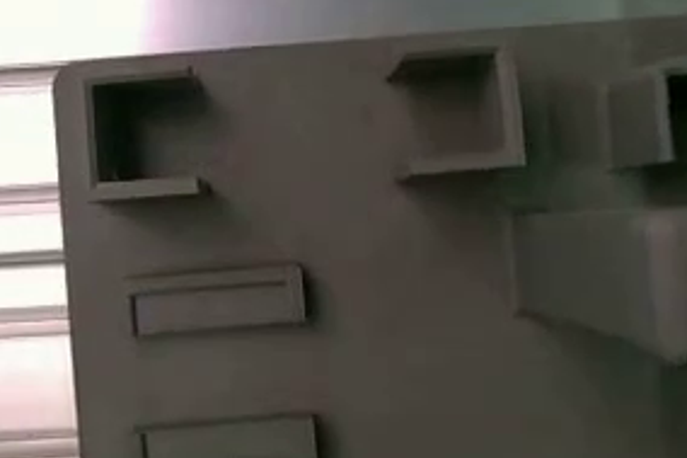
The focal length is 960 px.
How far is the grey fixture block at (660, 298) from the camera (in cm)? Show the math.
Real size ≈ 2.8 cm
Opposite edges: (658, 210), (663, 362)
Apparent size = √((663 - 658)² + (362 - 210)²) = 152 px
Distance from the camera = focal length × real size / apparent size = 960 × 2.8 / 152 = 17.7 cm
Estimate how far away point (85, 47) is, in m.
0.31
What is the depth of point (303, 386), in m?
0.30
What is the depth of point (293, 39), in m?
0.32
